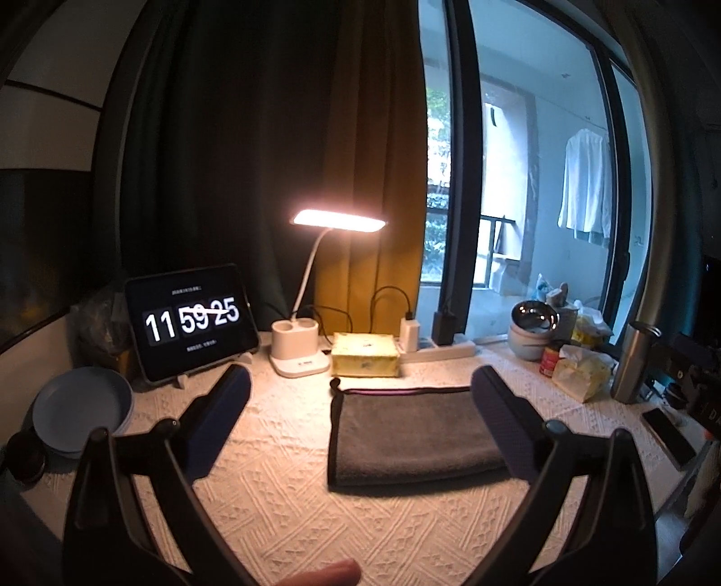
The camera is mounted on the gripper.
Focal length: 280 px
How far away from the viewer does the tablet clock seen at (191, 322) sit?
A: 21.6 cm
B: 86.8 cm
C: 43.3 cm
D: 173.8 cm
C
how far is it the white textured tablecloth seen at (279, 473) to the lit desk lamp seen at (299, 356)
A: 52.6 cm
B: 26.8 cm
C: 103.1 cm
B
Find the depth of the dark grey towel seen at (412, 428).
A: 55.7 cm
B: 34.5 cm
B
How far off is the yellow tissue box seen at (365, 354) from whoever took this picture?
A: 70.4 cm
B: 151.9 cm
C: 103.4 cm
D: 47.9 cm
D
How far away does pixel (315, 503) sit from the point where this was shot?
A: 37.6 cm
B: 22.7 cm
B
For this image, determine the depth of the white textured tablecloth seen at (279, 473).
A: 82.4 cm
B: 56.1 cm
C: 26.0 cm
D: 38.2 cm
C
